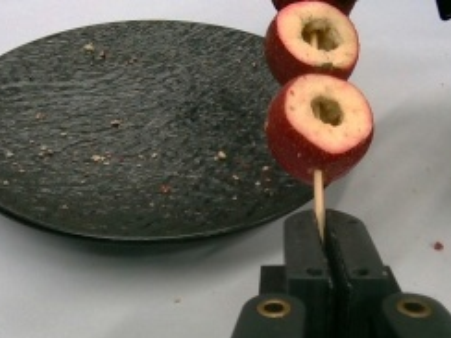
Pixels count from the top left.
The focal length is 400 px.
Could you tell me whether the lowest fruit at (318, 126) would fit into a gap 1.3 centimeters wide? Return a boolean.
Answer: False
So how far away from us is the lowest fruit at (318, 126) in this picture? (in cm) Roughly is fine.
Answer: 9 centimeters.
